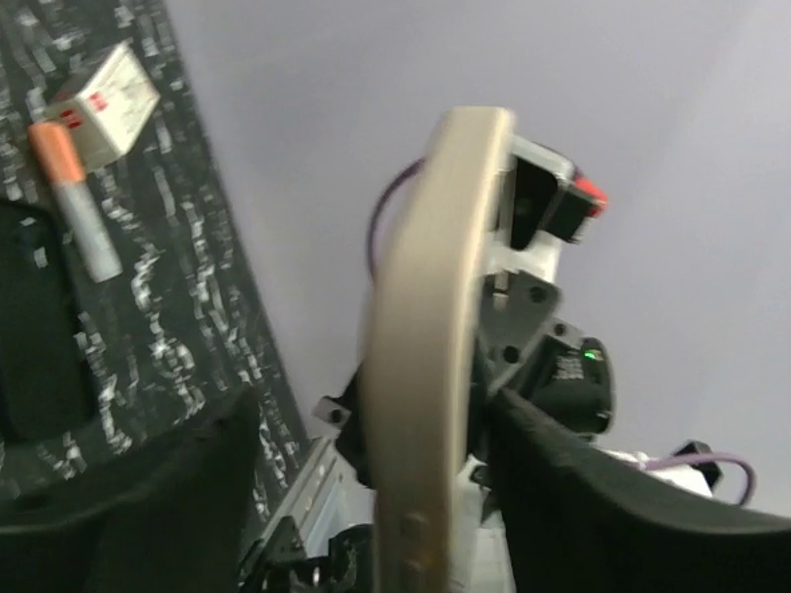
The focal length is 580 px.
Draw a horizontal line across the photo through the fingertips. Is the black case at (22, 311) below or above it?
above

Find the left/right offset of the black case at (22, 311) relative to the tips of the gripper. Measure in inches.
left: 8.7 inches

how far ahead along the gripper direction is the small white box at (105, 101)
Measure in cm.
33.9 centimetres

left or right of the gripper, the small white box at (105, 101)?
left

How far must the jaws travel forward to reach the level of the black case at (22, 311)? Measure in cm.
15.3 centimetres

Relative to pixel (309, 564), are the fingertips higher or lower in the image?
higher

